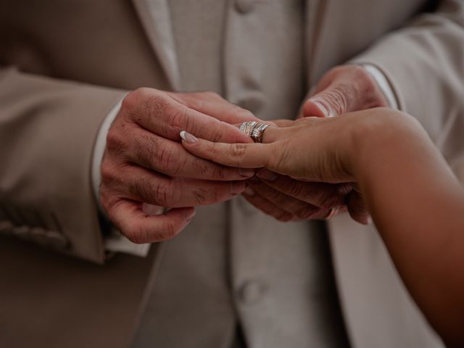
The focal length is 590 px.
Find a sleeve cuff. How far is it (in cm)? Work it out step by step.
Position in the image: (97, 158)
Edges: (106, 116), (123, 252)
Size in the image = √((123 − 106)² + (252 − 116)²) = 137 px
Physical size ≈ 12.5 cm
Depth = focal length × physical size ÷ size in the image = 590 × 12.5 ÷ 137 = 53.8 cm
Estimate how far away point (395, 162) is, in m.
0.363
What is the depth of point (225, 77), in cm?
59.1
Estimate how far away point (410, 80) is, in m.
0.574
